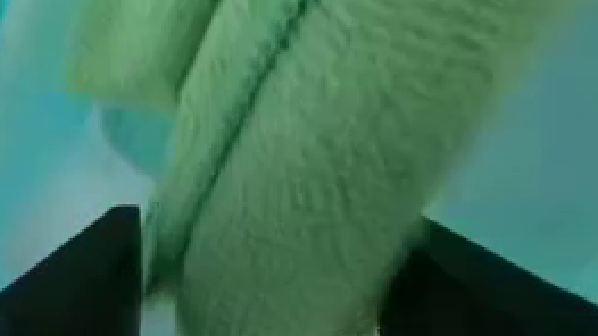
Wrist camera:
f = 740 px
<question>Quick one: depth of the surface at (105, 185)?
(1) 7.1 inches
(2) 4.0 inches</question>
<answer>(1)</answer>
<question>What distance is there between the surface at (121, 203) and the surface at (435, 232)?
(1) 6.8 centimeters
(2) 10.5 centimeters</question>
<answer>(2)</answer>
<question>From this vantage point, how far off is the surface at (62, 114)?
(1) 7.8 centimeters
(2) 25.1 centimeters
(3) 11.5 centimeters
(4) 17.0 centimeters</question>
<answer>(4)</answer>
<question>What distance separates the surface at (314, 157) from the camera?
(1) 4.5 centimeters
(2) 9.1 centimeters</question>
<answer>(2)</answer>
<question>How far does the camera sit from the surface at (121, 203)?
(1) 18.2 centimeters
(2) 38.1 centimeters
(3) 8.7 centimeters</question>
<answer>(1)</answer>
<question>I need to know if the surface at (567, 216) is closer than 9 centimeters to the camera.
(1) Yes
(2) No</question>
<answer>(2)</answer>
